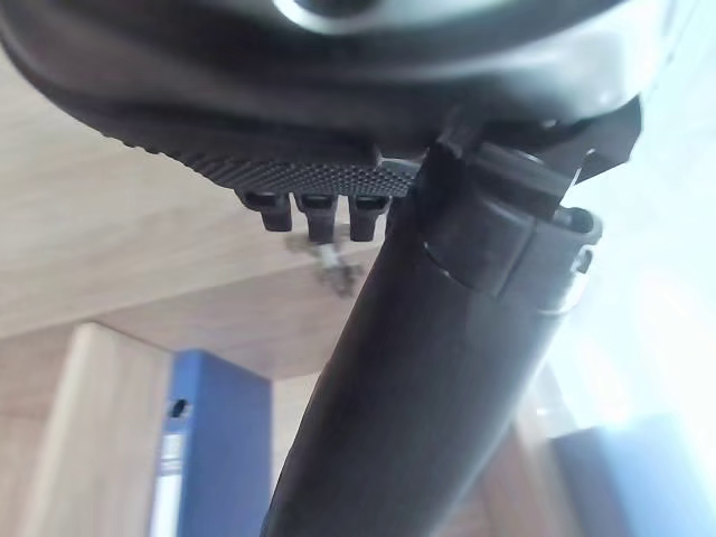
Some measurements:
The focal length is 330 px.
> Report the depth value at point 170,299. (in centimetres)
34.5 centimetres.
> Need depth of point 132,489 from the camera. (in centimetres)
36.7 centimetres.
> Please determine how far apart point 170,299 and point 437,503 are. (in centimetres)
35.6 centimetres.
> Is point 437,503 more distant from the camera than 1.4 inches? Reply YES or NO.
YES.
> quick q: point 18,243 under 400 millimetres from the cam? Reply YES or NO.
YES.
